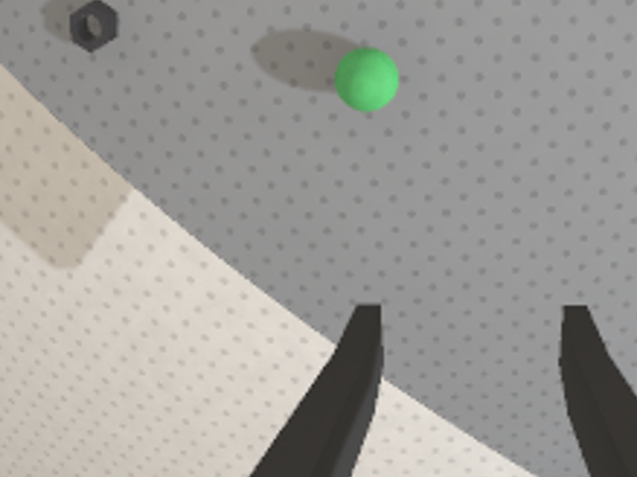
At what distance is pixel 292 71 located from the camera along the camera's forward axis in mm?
490

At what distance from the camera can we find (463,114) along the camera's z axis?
1.586 ft

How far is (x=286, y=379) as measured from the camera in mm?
1654

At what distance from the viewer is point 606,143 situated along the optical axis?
0.475m

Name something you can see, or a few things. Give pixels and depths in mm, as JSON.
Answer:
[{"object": "ball", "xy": [367, 79], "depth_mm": 440}, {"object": "nut", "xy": [85, 33], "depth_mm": 496}]

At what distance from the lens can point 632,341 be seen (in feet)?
1.820
